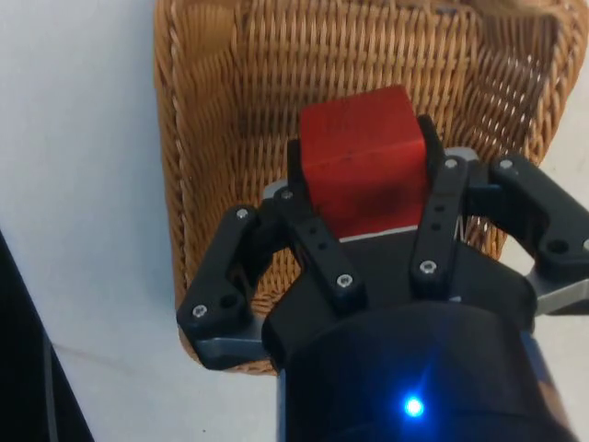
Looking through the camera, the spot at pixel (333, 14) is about 11.7 in away.
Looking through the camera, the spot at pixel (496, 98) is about 12.0 in away.
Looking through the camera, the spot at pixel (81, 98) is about 13.5 in away.
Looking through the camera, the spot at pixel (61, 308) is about 18.6 in away.
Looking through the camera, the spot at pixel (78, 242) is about 16.7 in away.
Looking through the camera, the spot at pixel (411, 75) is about 12.6 in away.
